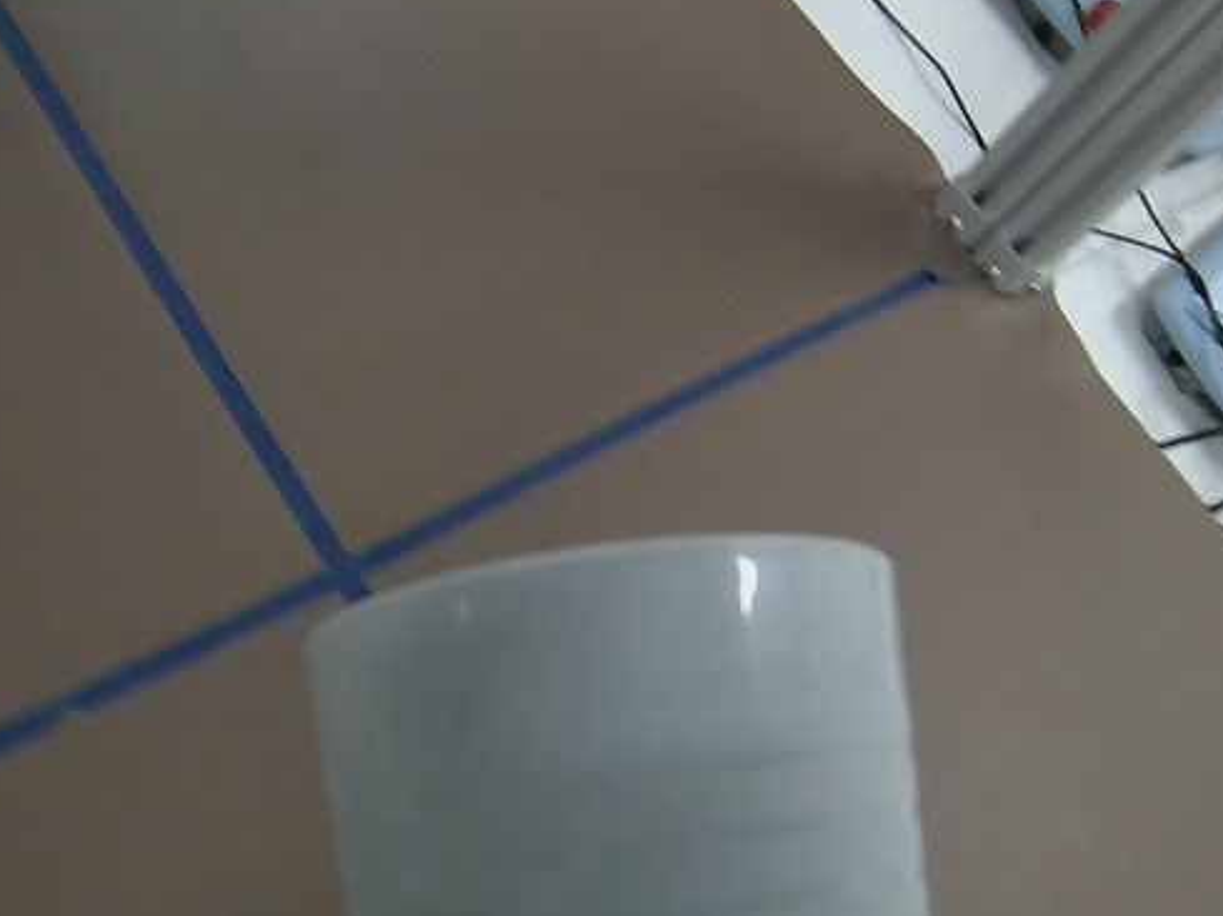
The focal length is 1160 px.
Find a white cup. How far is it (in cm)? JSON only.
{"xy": [624, 774], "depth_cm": 13.2}
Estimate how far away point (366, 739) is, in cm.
15.1
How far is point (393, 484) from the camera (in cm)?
44.7
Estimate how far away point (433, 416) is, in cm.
46.6
